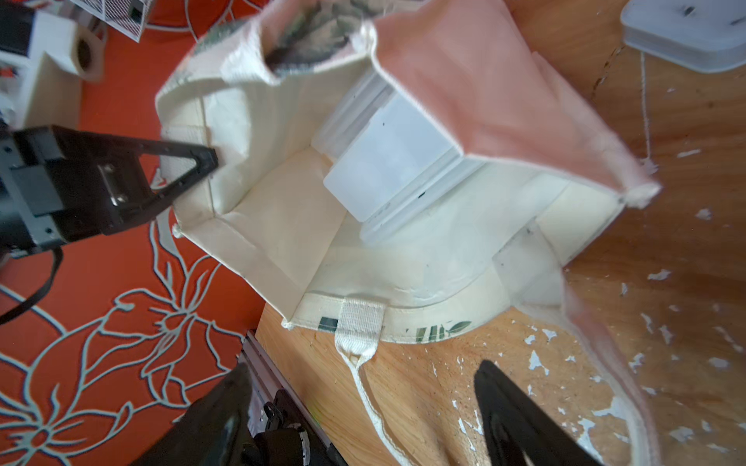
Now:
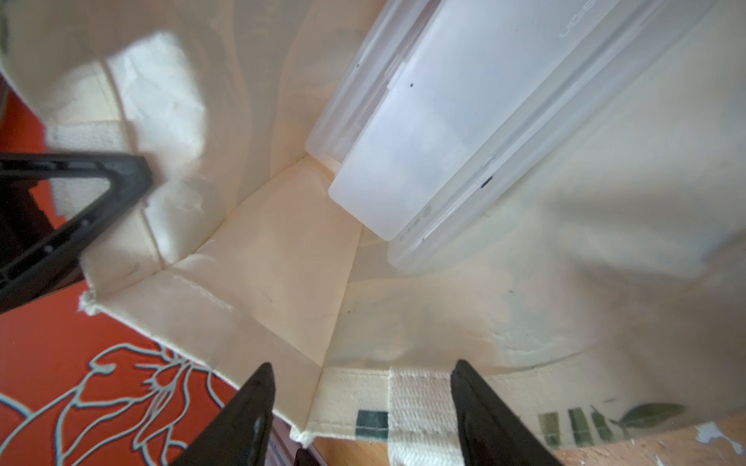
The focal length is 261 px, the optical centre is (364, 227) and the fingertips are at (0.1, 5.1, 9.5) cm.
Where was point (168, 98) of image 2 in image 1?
[231, 117]
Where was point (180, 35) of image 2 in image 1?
[244, 86]
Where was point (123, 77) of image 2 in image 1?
[209, 103]
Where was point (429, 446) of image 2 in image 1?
[356, 337]
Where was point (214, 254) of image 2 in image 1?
[245, 213]
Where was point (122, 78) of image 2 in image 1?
[208, 104]
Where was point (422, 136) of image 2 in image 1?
[389, 157]
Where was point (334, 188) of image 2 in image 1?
[328, 179]
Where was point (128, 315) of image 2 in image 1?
[198, 240]
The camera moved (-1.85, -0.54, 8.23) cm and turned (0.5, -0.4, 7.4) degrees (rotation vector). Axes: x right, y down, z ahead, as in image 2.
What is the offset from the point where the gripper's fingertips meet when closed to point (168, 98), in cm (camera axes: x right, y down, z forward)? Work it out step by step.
In image 1: (231, 117)
Lens distortion: small
With the camera's turn undone = (231, 117) rotated by (-0.5, 0.4, -7.4) degrees = (221, 138)
Parallax in x = 221 - 168 = 53 px
Pixels from centre = 221 - 364 = -143 px
Depth = (focal length * move right - pixels from centre * move ahead) / parallax = (261 * (-1.85) - (-143) * 8.23) / 53 = (-482.85 - (-1176.89)) / 53 = 694.04 / 53 = 13.1 cm
Right of the camera: about -9.9 cm
Down from the camera: about -6.1 cm
From the fingertips = (right, down, depth) - fingertips = (-9.9, -6.1, 13.1) - (0.1, 5.1, 9.5) = (-10.0, -11.2, 3.6) cm
Is that point where the fingertips would close? no
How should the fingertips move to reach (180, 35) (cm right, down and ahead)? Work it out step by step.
In image 1: (244, 86)
Lens distortion: small
With the camera's turn undone = (244, 86) rotated by (-0.5, 0.4, -7.4) degrees = (230, 106)
Parallax in y = 106 - 35 = 71 px
Pixels from centre = 106 - 227 = -121 px
Depth = (focal length * move down - pixels from centre * move ahead) / parallax = (261 * (-0.54) - (-121) * 8.23) / 71 = (-140.94 - (-995.83)) / 71 = 854.89 / 71 = 12.0 cm
Right of the camera: about -8.5 cm
Down from the camera: about -8.2 cm
From the fingertips = (right, down, depth) - fingertips = (-8.5, -8.2, 12.0) - (0.1, 5.1, 9.5) = (-8.6, -13.3, 2.5) cm
Is that point where the fingertips would close? no
